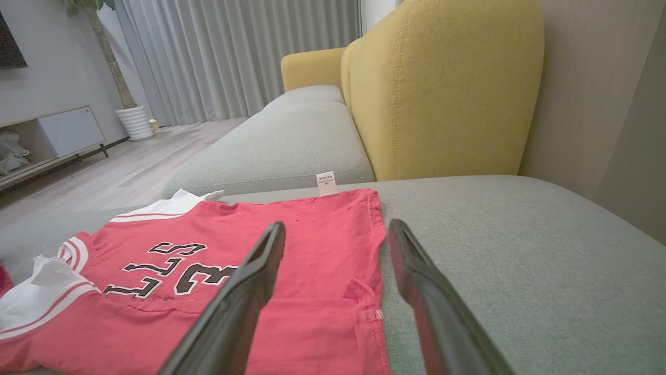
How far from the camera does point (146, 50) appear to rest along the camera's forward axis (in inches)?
126.94

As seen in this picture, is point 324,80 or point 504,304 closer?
point 504,304

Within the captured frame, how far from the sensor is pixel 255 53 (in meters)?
3.281

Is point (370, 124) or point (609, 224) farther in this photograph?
point (370, 124)

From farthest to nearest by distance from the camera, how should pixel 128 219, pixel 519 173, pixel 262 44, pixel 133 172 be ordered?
pixel 262 44, pixel 133 172, pixel 519 173, pixel 128 219

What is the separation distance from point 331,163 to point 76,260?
1.605 ft

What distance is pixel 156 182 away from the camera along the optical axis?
1673mm

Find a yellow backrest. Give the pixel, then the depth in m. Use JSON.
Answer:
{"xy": [443, 88], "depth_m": 0.471}

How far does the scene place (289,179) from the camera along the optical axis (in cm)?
61.5

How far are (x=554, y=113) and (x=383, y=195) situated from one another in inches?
15.09

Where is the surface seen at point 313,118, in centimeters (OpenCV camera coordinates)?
(-8.1, -36.6, 104.5)

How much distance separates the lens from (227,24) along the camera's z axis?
3.114 m

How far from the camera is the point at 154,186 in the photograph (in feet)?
5.274

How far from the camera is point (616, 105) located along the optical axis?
1.189ft

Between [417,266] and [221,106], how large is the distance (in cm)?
411.2

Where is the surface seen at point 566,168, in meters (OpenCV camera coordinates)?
(0.435, -0.074, 0.464)

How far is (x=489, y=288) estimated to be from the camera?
0.223 meters

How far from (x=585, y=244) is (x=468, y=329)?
30.8 centimetres

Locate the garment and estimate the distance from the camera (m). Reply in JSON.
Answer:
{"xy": [312, 229], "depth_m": 0.312}
